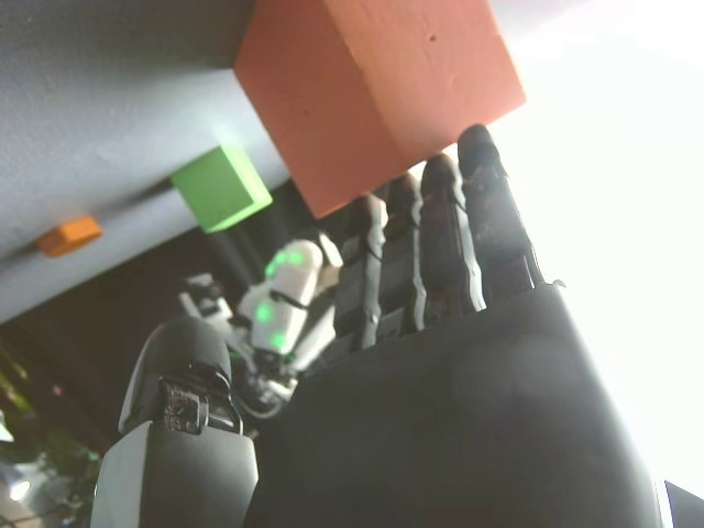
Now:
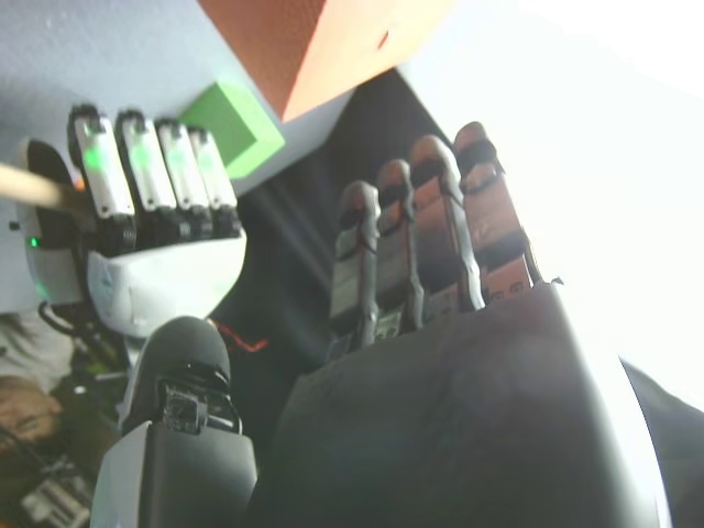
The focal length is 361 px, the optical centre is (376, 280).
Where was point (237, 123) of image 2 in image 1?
[235, 185]
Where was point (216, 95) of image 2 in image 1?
[216, 158]
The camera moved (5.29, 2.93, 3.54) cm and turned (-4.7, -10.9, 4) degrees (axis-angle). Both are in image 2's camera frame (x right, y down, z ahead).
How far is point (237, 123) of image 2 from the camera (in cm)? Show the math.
In image 1: (235, 185)
Lens distortion: small
Without the rotation = (235, 185) rotated by (4.7, 10.9, -4) degrees = (300, 166)
Parallax in x = 300 - 237 = 63 px
Pixels from centre = 300 - 376 = -76 px
Depth = (focal length · move right - pixels from centre · move ahead) / parallax = (361 · 5.29 - (-76) · 3.54) / 63 = (1909.69 - (-269.04)) / 63 = 2178.73 / 63 = 34.6 cm
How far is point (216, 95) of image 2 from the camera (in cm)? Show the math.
In image 1: (216, 158)
Lens distortion: small
Without the rotation = (216, 158) rotated by (4.7, 10.9, -4) degrees = (281, 142)
Parallax in x = 281 - 216 = 65 px
Pixels from centre = 281 - 376 = -95 px
Depth = (focal length · move right - pixels from centre · move ahead) / parallax = (361 · 5.29 - (-95) · 3.54) / 65 = (1909.69 - (-336.3)) / 65 = 2245.99 / 65 = 34.6 cm
